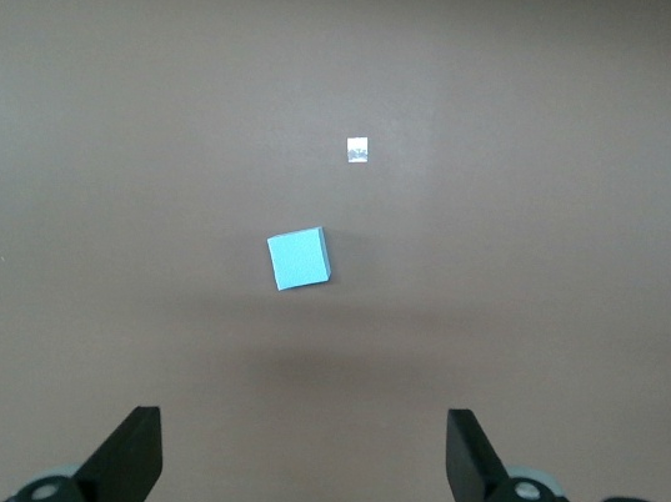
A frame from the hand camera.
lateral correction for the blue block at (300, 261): left
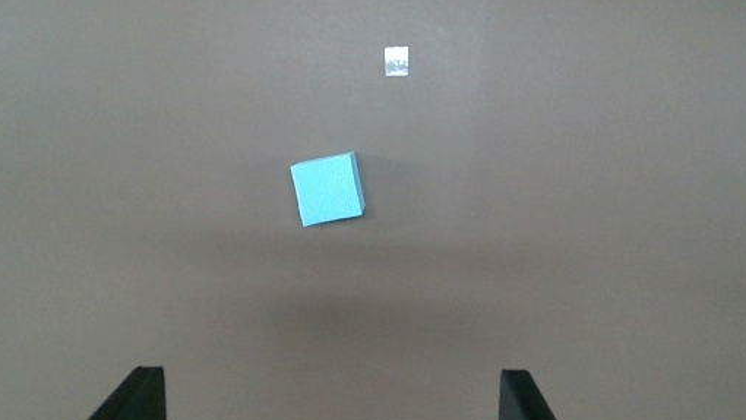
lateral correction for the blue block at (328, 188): left
